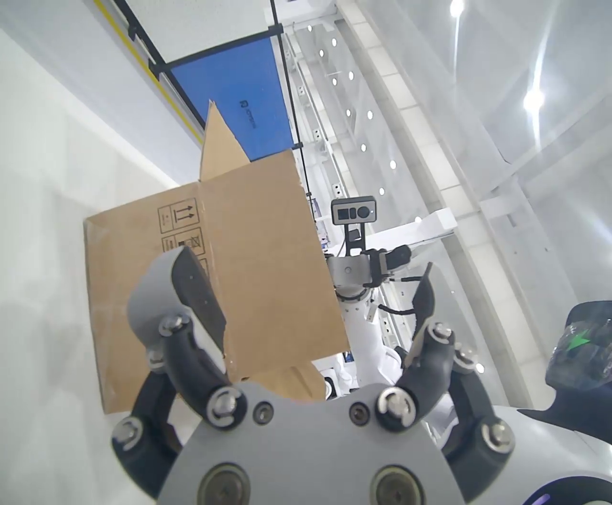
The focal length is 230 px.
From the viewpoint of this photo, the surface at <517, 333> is 13.1 ft away.
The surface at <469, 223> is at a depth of 14.2 ft.
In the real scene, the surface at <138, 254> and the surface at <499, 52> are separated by 17.0 ft, point to point.
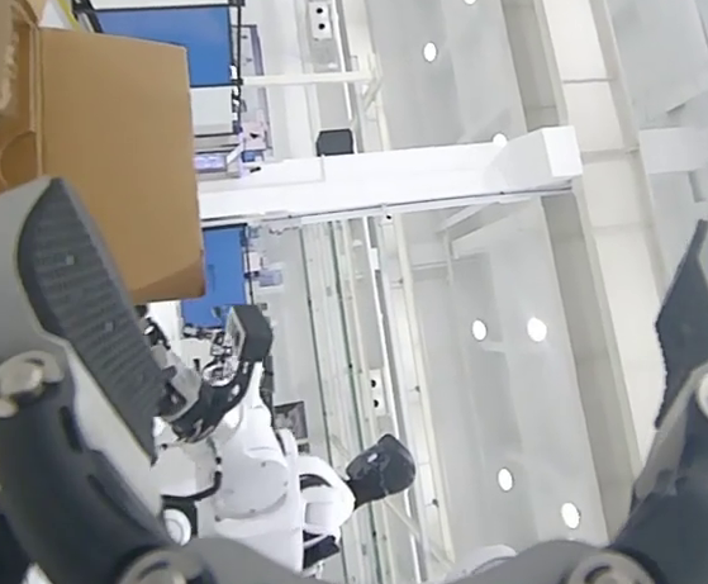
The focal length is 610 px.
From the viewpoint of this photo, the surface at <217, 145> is 19.4 ft away.
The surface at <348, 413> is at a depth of 23.6 ft.
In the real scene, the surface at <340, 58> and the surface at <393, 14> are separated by 2.6 ft, point to point.
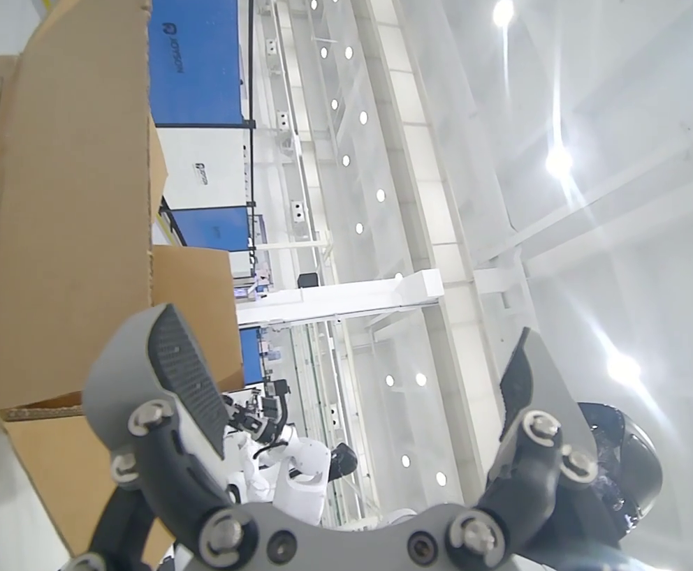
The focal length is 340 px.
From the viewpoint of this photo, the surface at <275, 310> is 19.3 ft away.
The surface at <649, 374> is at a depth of 10.7 ft.
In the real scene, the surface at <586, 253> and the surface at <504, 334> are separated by 5.0 ft, point to point.
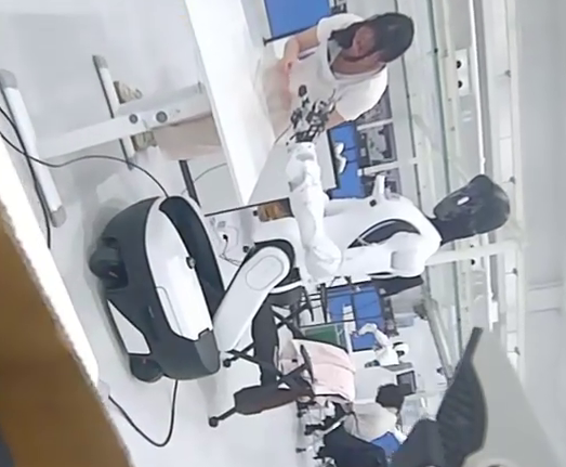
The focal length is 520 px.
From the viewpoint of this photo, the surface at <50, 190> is 5.6 ft away.
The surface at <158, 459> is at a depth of 7.0 ft.
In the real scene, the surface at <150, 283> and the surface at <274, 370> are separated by 4.2 ft, point to point.
